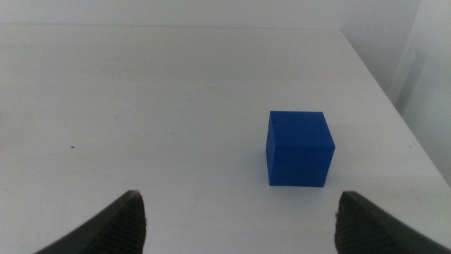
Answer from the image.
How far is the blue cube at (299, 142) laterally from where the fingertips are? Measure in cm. Roughly 5.6 centimeters right.
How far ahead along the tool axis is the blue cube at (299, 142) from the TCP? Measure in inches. Roughly 6.0 inches ahead of the tips.
